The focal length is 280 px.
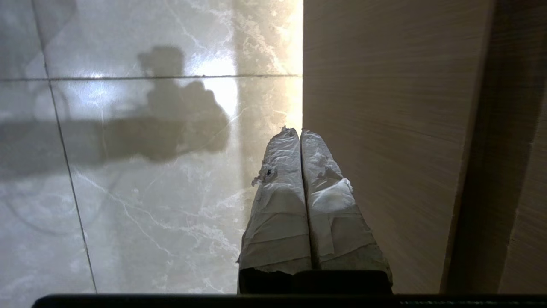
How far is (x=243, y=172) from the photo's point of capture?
63.1 cm

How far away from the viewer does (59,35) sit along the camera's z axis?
49.3cm

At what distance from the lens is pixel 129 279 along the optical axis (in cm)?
60.6

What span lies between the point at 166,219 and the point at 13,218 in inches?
10.88

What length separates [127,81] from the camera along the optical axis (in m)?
0.536

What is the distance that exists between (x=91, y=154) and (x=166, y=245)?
0.247 m

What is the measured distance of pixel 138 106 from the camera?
21.61 inches

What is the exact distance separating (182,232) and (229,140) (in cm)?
23.1

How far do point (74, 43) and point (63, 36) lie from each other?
0.061 feet

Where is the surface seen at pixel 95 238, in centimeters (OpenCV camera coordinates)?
(-37.7, 17.5, 57.2)

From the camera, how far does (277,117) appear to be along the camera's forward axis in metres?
0.626

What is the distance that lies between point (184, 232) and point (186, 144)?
0.200 metres

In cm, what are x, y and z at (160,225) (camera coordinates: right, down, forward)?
(-25.2, 15.3, 60.3)

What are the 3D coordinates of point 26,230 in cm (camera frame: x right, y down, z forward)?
(-48.7, 14.7, 53.3)

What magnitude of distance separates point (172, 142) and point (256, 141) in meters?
0.179

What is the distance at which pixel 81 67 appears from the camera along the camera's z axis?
0.512m

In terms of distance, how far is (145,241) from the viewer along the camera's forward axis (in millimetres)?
602

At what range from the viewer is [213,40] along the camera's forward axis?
55.9 cm
